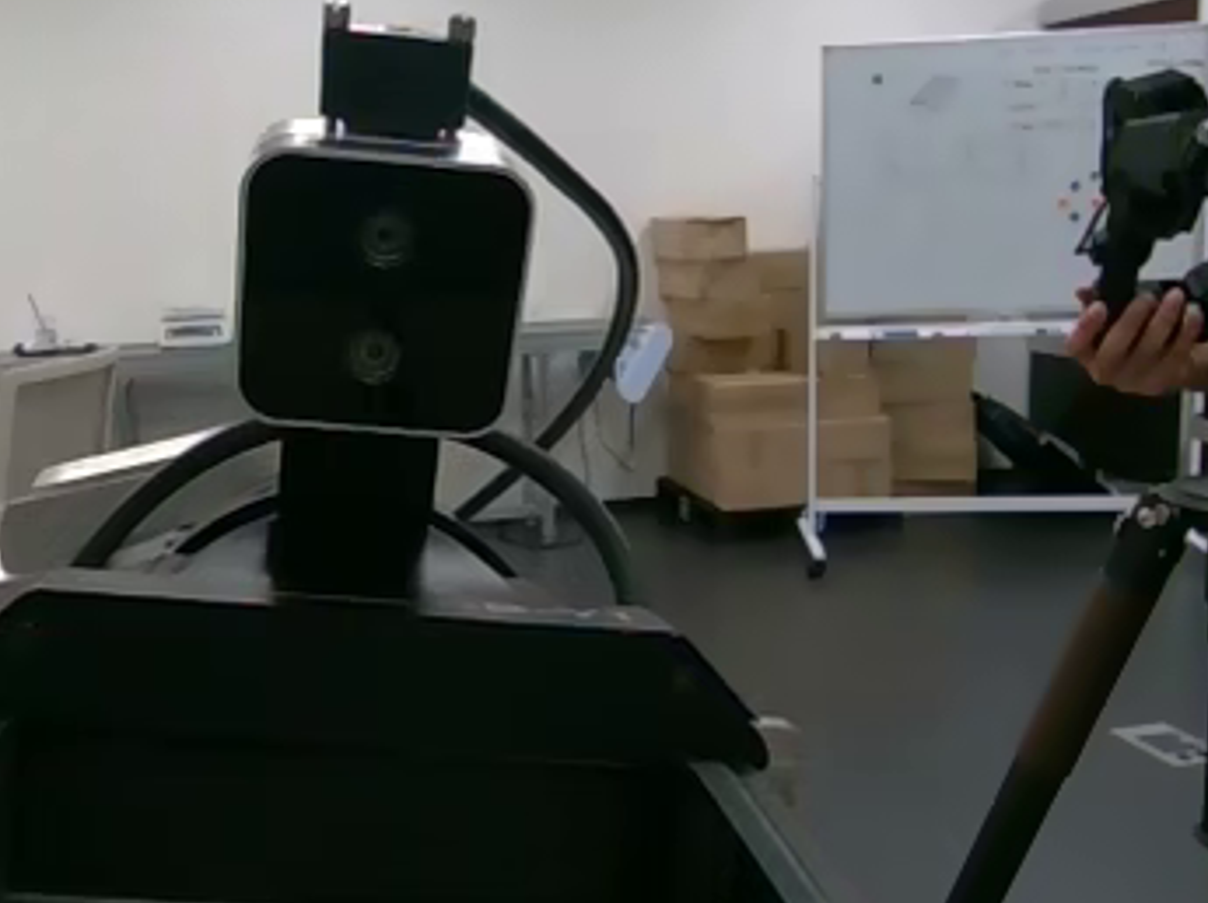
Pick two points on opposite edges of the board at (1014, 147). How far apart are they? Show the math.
Physical size ≈ 90.1 cm
Endpoints: (1010, 36), (1021, 316)
Size in pixels = √((1021 - 1010)² + (316 - 36)²) = 280 px
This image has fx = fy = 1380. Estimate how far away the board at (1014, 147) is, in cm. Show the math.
Distance from the camera = focal length × physical size / size in pixels = 1380 × 90.1 / 280 = 444.1 cm
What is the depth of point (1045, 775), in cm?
107.2
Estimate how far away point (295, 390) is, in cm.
20.7
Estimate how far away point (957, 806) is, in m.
2.855
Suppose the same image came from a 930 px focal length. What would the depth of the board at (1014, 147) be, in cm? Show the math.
Distance from the camera = focal length × physical size / size in pixels = 930 × 90.1 / 280 = 299.3 cm
